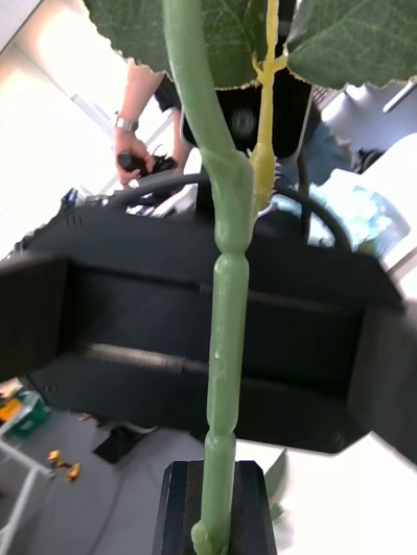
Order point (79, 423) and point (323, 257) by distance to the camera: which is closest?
Point (323, 257).

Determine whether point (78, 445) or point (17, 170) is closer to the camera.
Point (78, 445).

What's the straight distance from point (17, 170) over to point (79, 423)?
~2.67 meters.

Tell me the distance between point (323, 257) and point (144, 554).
~2.17 meters.

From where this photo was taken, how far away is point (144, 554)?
~1.86 meters.

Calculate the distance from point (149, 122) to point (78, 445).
~3.29 meters.

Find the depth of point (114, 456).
~2.69 meters.

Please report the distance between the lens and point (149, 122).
~4.45 meters.

